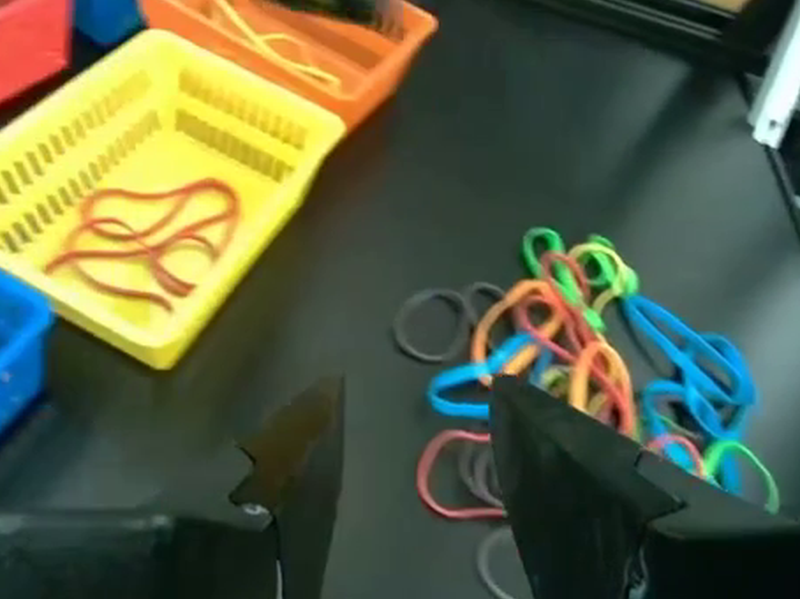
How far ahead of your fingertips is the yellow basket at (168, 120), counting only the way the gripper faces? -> 23.7 cm
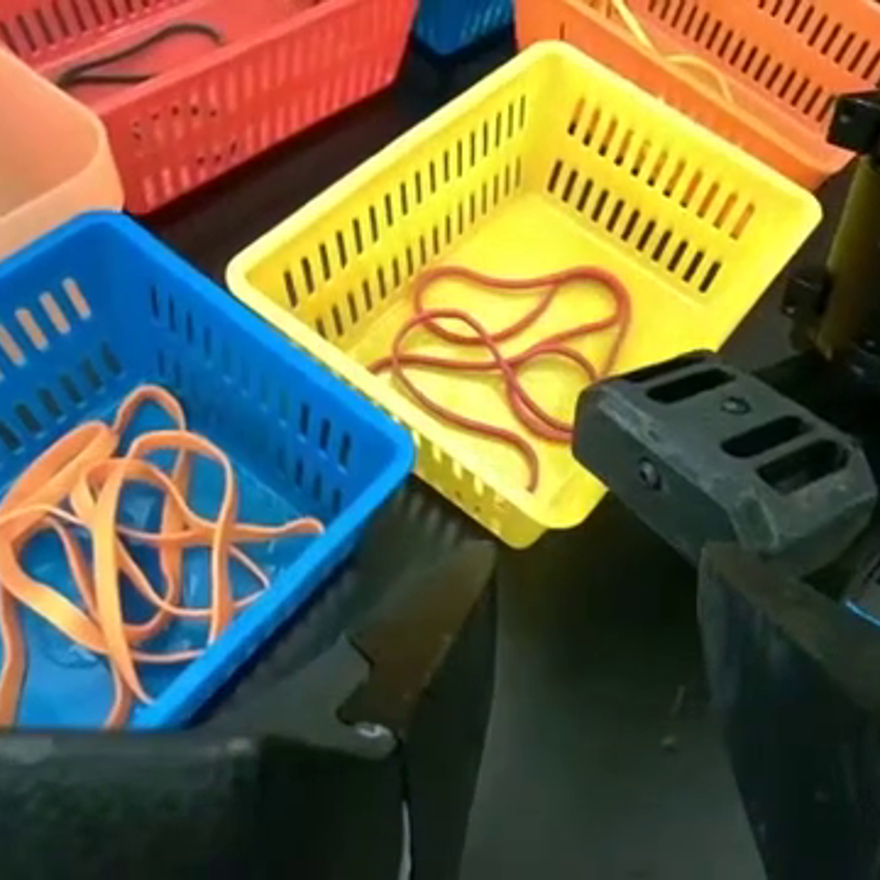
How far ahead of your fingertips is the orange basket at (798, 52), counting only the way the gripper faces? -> 28.8 cm
